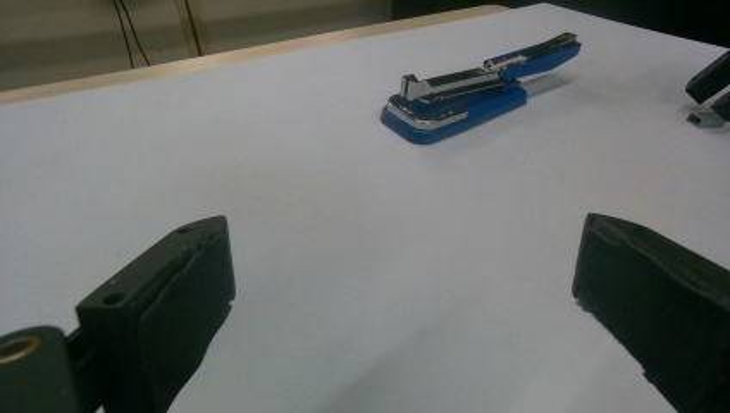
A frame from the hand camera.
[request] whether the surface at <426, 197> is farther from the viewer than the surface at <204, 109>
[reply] no
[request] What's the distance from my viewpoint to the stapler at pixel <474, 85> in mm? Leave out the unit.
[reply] 304
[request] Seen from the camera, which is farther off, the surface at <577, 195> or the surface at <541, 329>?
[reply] surface at <577, 195>
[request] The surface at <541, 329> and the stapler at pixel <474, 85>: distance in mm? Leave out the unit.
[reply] 207
